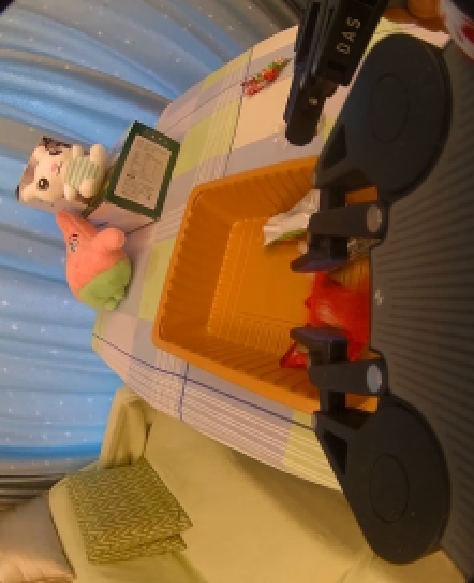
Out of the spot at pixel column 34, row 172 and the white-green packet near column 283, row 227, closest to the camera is the white-green packet near column 283, row 227.
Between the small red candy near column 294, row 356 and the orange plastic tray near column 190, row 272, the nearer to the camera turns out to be the small red candy.
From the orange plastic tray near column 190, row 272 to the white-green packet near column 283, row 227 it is 5.2 inches.
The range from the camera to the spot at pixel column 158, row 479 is 34.0 inches.
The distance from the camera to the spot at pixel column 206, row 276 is 14.0 inches.
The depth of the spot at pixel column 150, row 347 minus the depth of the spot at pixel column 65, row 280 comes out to -13.5 inches.
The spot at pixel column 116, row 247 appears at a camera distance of 19.4 inches.
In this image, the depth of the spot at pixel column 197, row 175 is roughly 18.4 inches.
